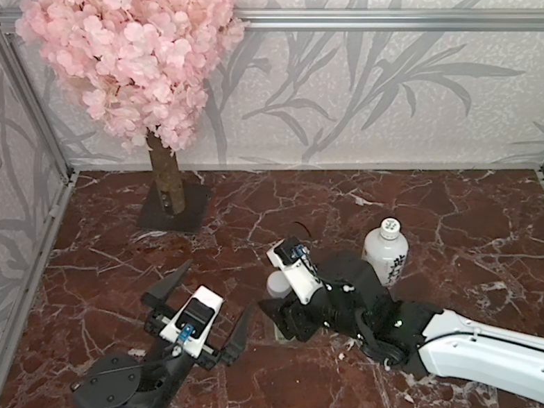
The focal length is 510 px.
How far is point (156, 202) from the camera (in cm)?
112.0
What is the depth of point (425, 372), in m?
0.60
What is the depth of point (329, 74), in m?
1.09
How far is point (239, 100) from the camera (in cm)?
113.0
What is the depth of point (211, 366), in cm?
62.9
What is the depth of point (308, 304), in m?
0.72
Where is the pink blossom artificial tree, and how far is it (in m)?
(151, 36), 0.650 m
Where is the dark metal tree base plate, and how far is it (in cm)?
(154, 216), 113.5 cm
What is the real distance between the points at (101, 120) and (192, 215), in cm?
42.3
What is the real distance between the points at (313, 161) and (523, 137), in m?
0.50
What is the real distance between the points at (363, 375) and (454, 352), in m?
0.38
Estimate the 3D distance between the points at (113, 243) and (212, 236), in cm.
21.3
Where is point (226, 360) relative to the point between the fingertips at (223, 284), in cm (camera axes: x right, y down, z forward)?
0.8, 9.3, -3.0
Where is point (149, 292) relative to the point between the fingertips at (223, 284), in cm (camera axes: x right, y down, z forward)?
-8.2, 0.1, -6.3
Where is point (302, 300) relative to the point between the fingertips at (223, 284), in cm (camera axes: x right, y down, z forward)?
10.7, 2.8, 3.6
